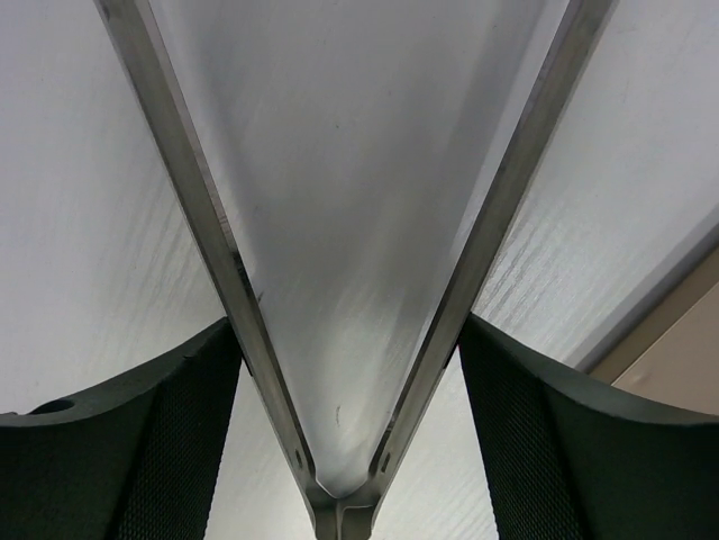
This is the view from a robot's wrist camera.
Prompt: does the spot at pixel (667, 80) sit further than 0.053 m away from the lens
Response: yes

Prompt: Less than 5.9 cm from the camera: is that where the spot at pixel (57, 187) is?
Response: no

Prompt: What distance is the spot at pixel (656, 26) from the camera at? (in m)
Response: 0.113

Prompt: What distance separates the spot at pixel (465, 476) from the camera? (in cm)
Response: 18.2

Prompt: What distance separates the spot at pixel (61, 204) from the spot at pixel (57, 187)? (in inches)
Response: 0.2

